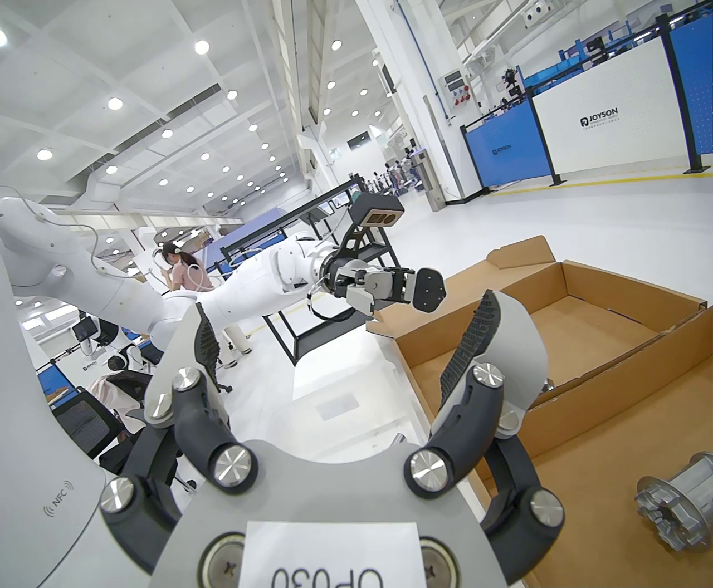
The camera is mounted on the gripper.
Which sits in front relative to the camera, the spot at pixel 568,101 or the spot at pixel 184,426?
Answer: The spot at pixel 184,426
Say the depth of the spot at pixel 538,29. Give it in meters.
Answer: 3.88 metres
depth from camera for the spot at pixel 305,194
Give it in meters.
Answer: 5.97 metres
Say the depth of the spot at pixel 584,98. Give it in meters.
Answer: 2.42 metres
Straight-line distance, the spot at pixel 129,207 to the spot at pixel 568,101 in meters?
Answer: 7.39 metres
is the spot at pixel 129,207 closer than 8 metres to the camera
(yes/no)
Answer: Yes
